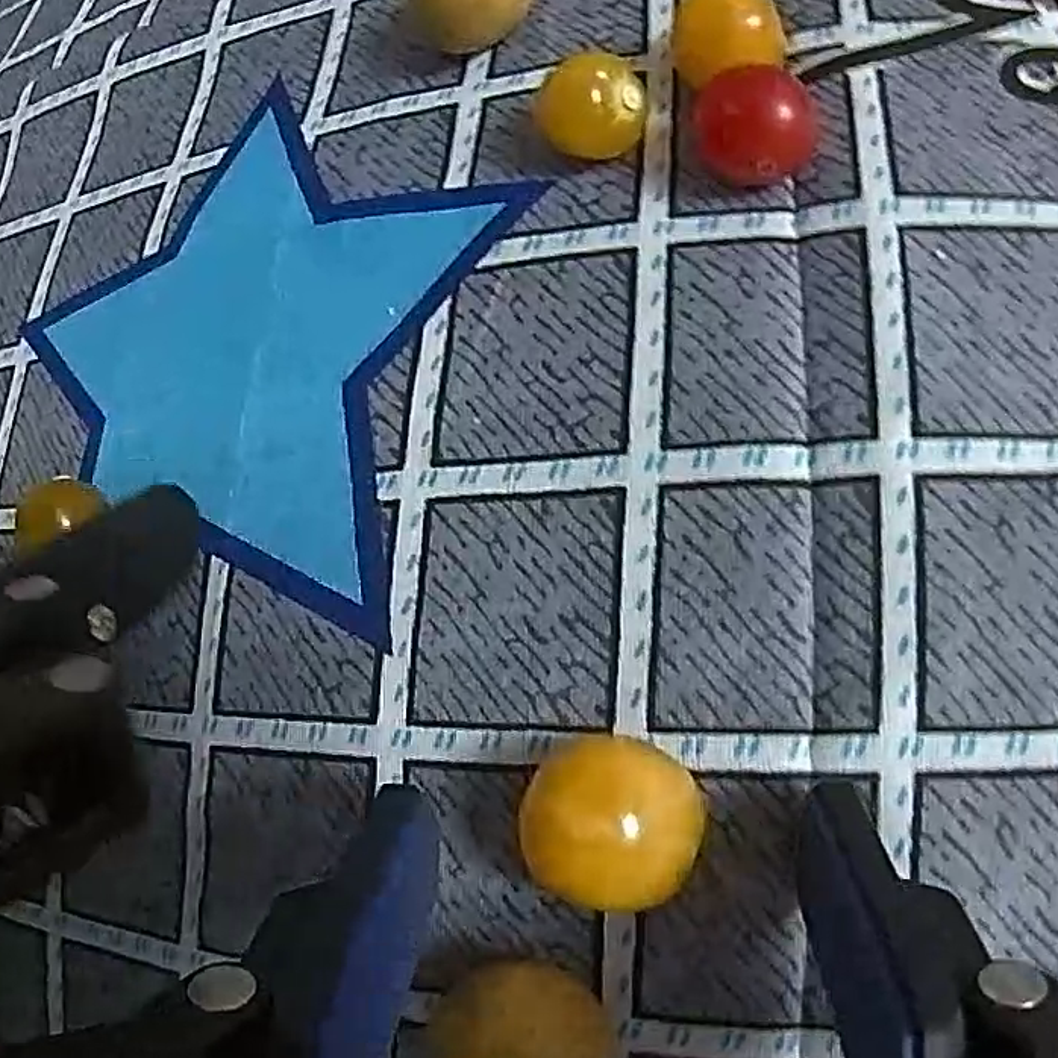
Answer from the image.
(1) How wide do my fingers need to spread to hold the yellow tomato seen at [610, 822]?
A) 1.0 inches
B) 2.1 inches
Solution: A
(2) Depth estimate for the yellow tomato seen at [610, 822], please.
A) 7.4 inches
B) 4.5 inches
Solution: B
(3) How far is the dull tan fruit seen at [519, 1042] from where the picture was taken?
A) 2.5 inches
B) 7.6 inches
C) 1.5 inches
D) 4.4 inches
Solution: D
